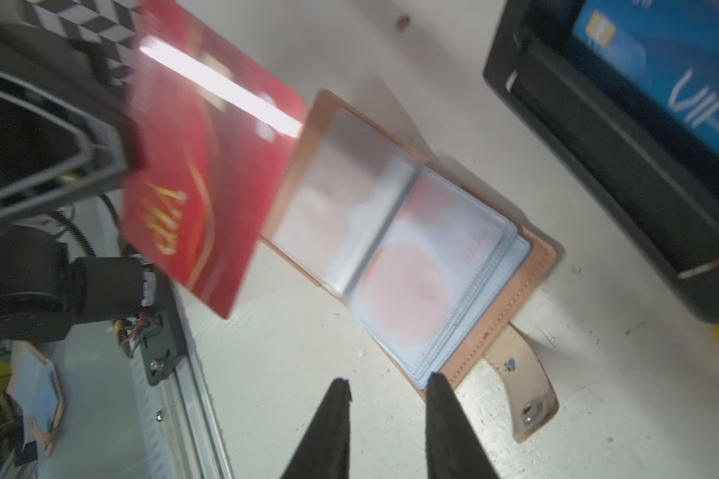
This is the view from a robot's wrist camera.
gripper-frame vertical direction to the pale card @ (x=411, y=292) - down
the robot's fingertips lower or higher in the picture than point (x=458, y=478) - higher
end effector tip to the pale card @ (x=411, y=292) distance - 8.5 centimeters
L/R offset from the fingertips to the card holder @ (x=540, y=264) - 8.2 centimeters to the right
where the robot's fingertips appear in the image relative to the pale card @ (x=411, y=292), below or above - below
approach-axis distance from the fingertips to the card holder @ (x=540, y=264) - 6.1 centimeters
